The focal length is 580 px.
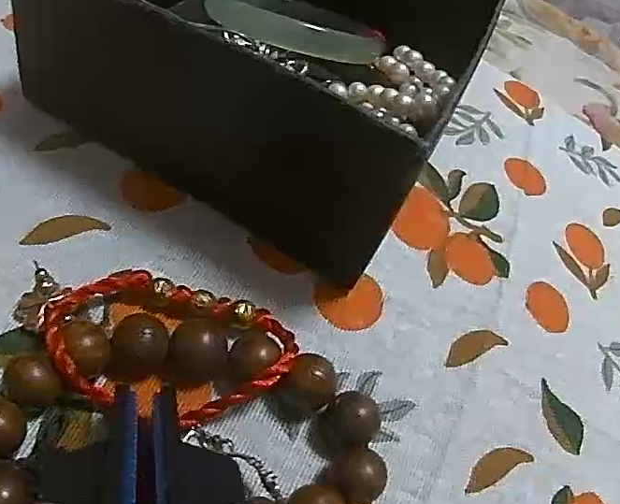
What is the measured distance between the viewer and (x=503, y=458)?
14.7 centimetres

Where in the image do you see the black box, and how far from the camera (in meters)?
(223, 120), 0.142 meters

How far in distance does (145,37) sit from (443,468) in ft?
0.438

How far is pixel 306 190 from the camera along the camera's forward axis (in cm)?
14.5

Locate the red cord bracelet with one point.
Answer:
(281, 371)

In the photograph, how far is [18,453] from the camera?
0.111m

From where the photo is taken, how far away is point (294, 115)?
131 millimetres

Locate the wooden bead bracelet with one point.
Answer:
(194, 353)

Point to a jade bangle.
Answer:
[288, 26]

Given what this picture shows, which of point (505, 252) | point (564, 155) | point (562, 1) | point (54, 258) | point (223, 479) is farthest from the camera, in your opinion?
point (562, 1)

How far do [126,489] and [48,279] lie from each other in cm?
7.6

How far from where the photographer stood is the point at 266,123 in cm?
13.6

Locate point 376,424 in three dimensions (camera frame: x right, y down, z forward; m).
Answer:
(0.017, 0.040, 0.131)

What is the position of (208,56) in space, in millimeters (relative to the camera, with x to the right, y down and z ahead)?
(-23, -47, 131)

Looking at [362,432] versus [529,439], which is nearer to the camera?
[362,432]

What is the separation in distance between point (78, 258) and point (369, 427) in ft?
0.290

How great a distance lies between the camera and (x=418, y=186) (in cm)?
20.1

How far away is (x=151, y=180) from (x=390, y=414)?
0.097 meters

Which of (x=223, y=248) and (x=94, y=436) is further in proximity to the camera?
(x=223, y=248)

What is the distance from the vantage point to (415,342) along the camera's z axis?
6.35 inches

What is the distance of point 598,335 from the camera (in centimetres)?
18.5
